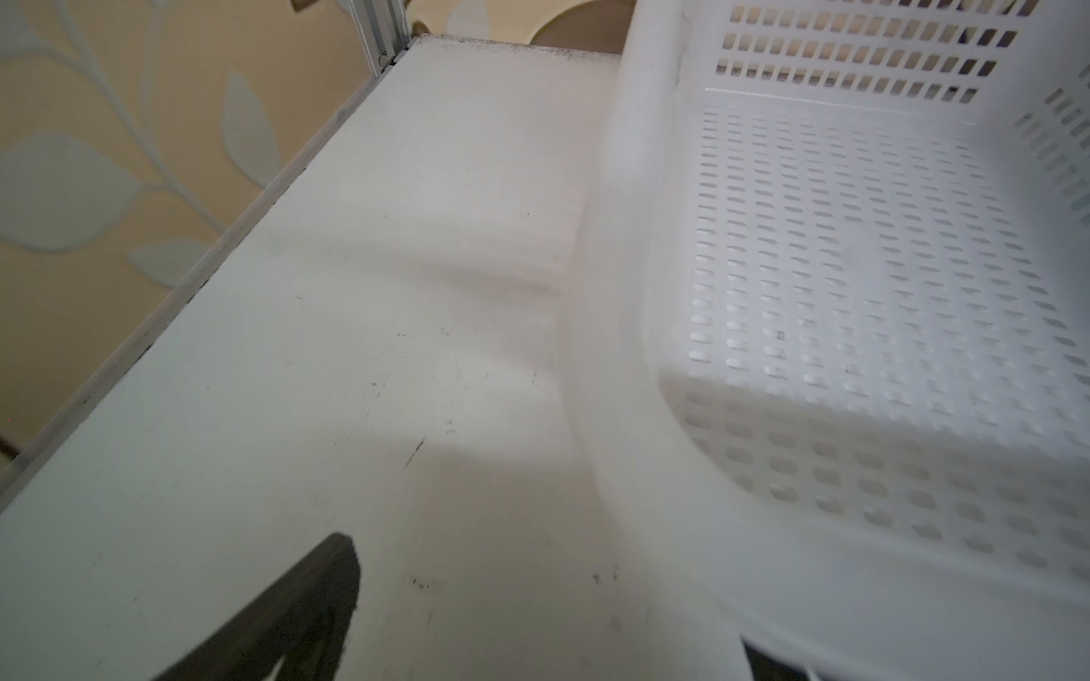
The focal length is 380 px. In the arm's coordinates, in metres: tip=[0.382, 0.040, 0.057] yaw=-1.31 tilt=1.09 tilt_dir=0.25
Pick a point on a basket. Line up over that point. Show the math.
Basket: pixel (826, 339)
Where the gripper would land: (541, 575)
Error right in the image ≈ 0.130 m
Error up in the image ≈ 0.087 m
Image right, in the arm's axes = (cos(yaw), sin(yaw)) = (cos(-1.31), sin(-1.31)) = (0.258, -0.966)
Image up, in the arm's axes = (-sin(yaw), cos(yaw)) = (0.966, 0.258)
Move = error right * image right + error up * image up = 0.130 * (0.258, -0.966) + 0.087 * (0.966, 0.258) = (0.118, -0.103) m
Target = tip + move = (0.382, 0.040) + (0.118, -0.103) = (0.500, -0.063) m
Length of the move = sqrt(0.118^2 + (-0.103)^2) = 0.157 m
Lined up before the move (within 0.02 m)? 0.157 >= 0.02, so no
